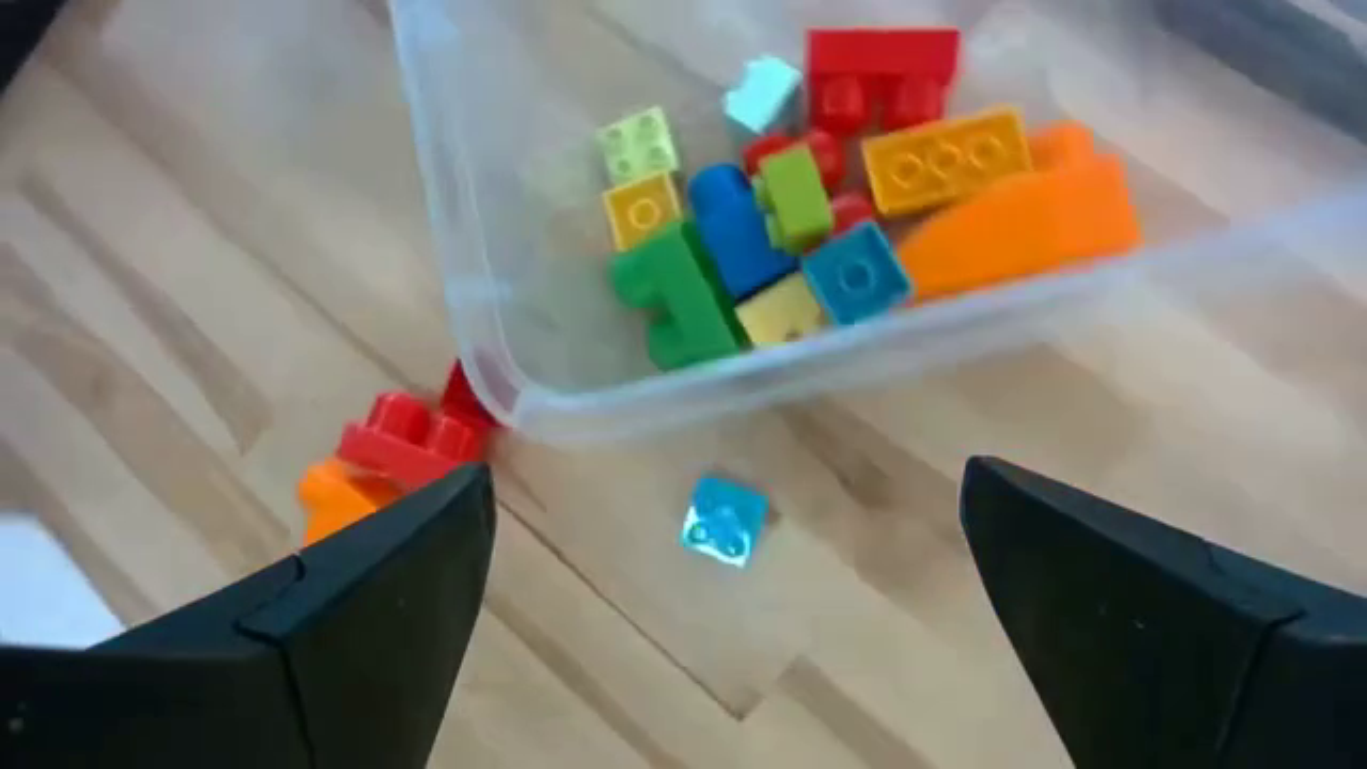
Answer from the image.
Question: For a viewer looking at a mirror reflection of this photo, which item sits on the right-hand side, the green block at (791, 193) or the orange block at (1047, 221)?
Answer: the green block

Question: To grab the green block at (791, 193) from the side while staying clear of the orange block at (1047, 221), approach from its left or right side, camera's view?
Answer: left

